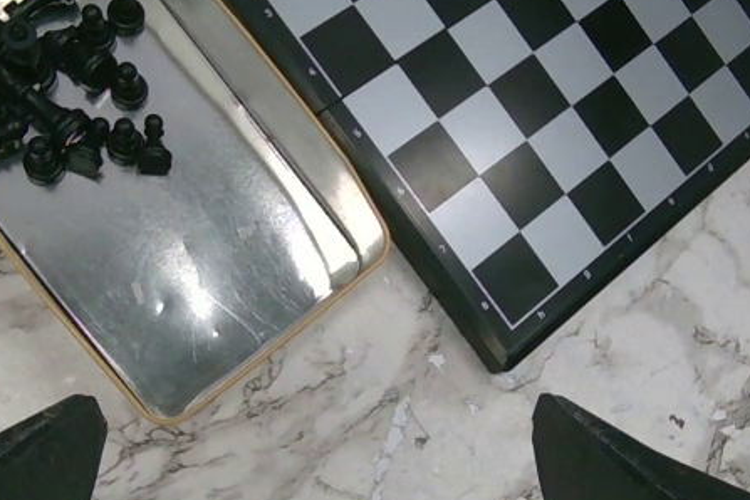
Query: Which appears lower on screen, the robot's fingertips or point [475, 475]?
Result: point [475, 475]
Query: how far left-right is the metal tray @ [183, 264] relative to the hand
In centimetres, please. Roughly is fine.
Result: 6 centimetres left
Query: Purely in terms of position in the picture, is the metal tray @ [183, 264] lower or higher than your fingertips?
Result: higher
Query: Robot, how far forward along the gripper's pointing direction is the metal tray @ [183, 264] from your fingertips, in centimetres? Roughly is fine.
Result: approximately 14 centimetres
